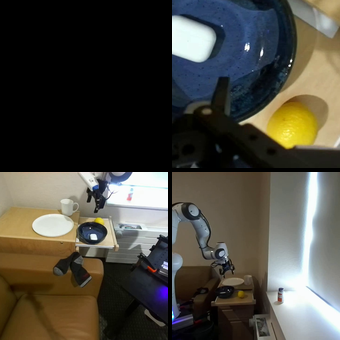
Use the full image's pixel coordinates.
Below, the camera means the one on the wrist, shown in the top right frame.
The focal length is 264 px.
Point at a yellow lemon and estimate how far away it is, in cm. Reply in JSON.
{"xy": [292, 125], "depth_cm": 34.7}
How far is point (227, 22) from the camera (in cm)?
33.0
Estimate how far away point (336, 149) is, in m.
0.097
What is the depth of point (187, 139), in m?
0.111
